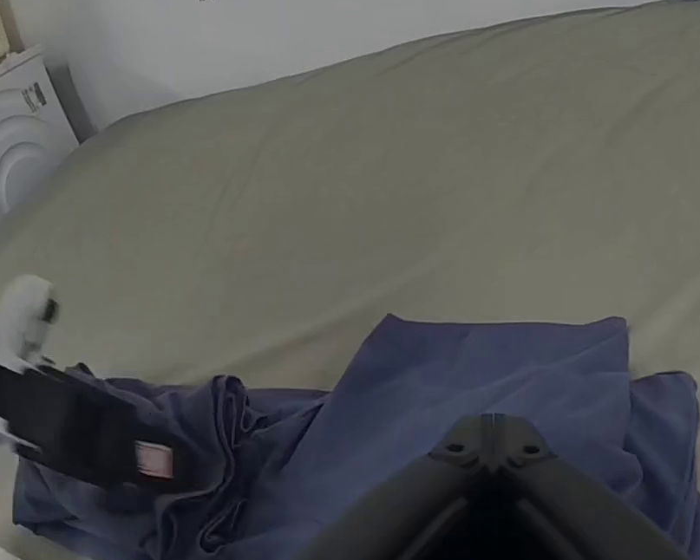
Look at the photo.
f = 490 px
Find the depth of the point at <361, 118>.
70.5 centimeters
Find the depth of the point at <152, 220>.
66.5 centimeters
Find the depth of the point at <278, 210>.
55.1 centimeters
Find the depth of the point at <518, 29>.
87.7 centimeters
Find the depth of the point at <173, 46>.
129.7 centimeters
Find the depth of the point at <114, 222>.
72.2 centimeters
